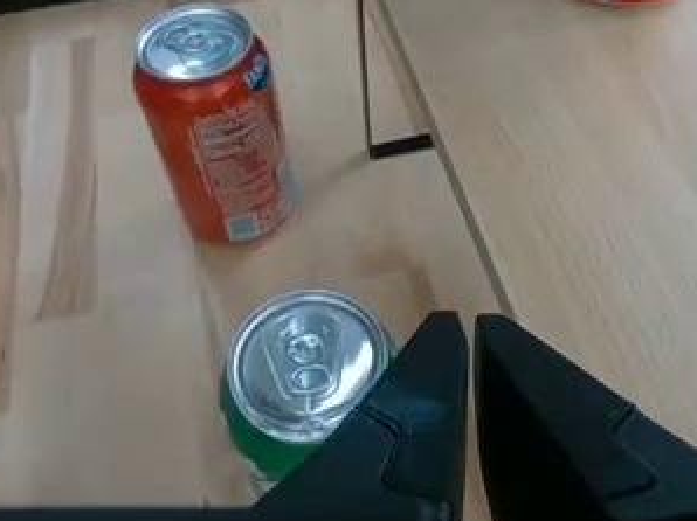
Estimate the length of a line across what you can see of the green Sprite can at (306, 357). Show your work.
Real span ~ 6.0 cm
Edge pixels: (230, 434), (359, 305)
Apparent span = sqrt((359 - 230)**2 + (434 - 305)**2) = 182 px
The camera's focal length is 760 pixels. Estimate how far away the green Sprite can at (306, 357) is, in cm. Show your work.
Distance = focal length * real span / apparent span = 760 * 6.0 / 182 = 25.1 cm
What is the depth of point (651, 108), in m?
0.290
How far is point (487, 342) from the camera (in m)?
0.095
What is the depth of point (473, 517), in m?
0.336
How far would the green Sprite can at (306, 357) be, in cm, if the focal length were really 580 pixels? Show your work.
Distance = focal length * real span / apparent span = 580 * 6.0 / 182 = 19.1 cm
